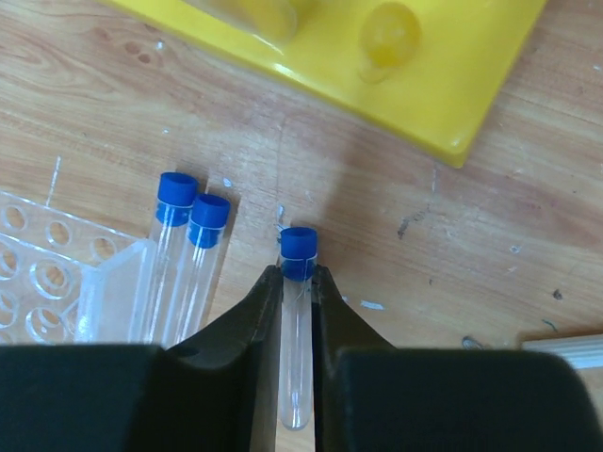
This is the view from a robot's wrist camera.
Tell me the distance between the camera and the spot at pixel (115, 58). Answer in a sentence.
From where the picture was taken, the spot at pixel (115, 58) is about 14.2 cm away.
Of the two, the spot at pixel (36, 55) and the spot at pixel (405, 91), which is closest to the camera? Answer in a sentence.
Of the spot at pixel (36, 55) and the spot at pixel (405, 91), nearest the camera position is the spot at pixel (405, 91).
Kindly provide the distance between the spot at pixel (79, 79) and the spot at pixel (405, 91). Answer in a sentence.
The actual distance between the spot at pixel (79, 79) and the spot at pixel (405, 91) is close to 11.4 cm.
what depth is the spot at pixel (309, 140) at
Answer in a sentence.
The camera sees the spot at pixel (309, 140) at a depth of 13.9 cm.
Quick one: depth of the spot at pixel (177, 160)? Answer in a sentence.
From the viewpoint of this photo, the spot at pixel (177, 160) is 14.9 cm away.
